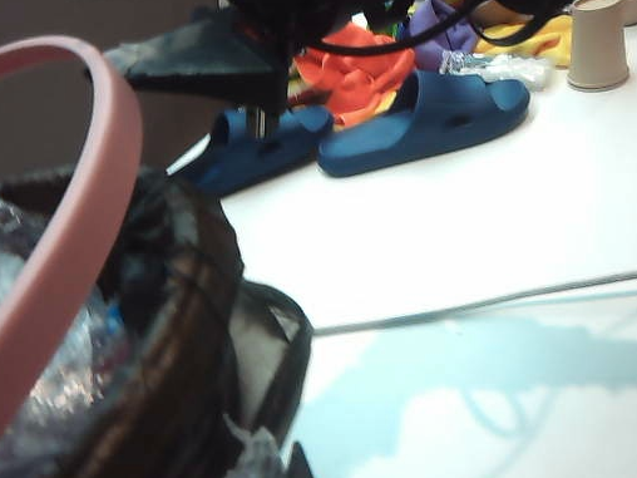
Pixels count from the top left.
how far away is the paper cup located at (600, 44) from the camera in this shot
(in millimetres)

690 millimetres

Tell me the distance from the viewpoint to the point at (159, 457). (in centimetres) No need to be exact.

15 centimetres

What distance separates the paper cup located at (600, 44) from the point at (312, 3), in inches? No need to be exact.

23 inches

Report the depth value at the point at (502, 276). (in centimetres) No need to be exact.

51 centimetres

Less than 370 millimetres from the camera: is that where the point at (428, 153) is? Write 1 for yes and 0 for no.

0

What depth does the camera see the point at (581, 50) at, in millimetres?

708 millimetres

